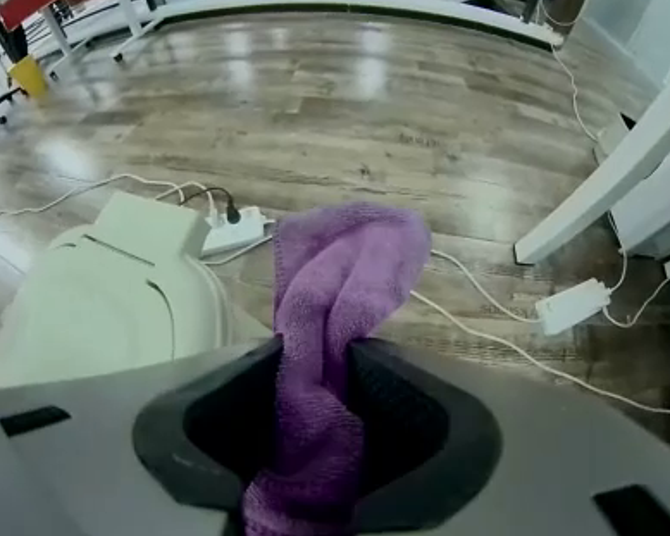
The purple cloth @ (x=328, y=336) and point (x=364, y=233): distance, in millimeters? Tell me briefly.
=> Measured point to point, the purple cloth @ (x=328, y=336) and point (x=364, y=233) are 50 millimeters apart.
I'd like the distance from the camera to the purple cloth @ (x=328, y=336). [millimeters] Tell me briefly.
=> Along the camera's viewing axis, the purple cloth @ (x=328, y=336) is 112 millimeters out.
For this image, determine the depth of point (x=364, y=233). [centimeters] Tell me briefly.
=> The distance from the camera to point (x=364, y=233) is 12.6 centimeters.
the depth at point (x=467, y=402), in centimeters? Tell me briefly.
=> Point (x=467, y=402) has a depth from the camera of 6.4 centimeters.
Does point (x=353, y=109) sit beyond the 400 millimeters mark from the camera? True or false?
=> true
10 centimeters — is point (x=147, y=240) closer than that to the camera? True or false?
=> false
